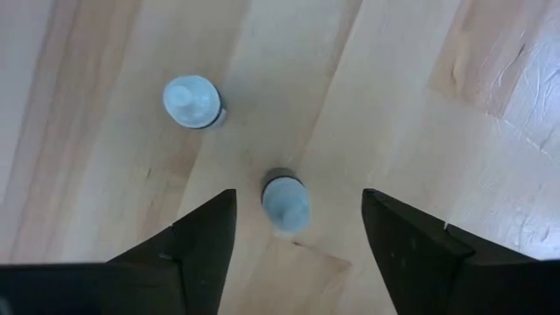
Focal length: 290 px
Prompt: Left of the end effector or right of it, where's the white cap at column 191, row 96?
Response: left

